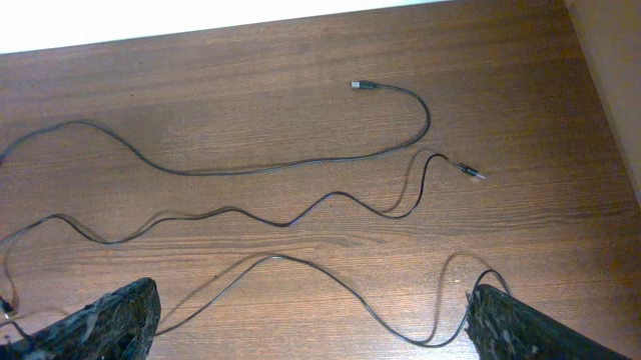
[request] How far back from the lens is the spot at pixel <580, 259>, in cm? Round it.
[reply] 45 cm.
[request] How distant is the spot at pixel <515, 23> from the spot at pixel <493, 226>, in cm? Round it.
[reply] 37 cm.
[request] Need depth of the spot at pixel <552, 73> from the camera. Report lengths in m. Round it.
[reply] 0.54 m.
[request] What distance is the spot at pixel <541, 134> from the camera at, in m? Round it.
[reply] 0.51 m.
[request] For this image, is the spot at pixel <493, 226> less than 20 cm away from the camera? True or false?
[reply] False.
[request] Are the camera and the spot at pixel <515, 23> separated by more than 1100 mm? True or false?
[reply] False.
